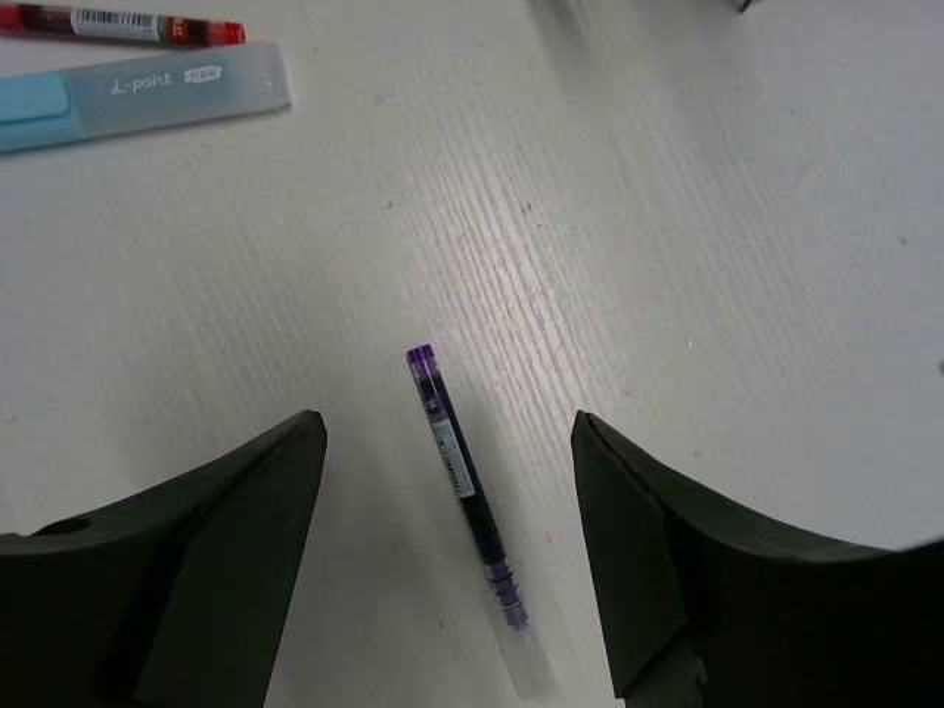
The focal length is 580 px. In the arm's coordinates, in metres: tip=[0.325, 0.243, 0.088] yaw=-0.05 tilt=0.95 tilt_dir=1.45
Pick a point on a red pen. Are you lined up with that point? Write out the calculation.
Red pen: pixel (208, 33)
Spot straight below the gripper: (438, 416)
Offset right in the image: about -0.086 m
Offset up in the image: about 0.140 m
Image right, in the arm's axes = (cos(yaw), sin(yaw)) = (cos(-0.05), sin(-0.05)) = (0.999, -0.050)
Image up, in the arm's axes = (-sin(yaw), cos(yaw)) = (0.050, 0.999)
Move = offset right * image right + offset up * image up = -0.086 * (0.999, -0.050) + 0.140 * (0.050, 0.999) = (-0.079, 0.144) m
Target = tip + move = (0.325, 0.243) + (-0.079, 0.144) = (0.246, 0.387) m
Distance to move = sqrt((-0.079)^2 + 0.144^2) = 0.164 m
Lined up (within 0.02 m)? 0.164 >= 0.02, so no
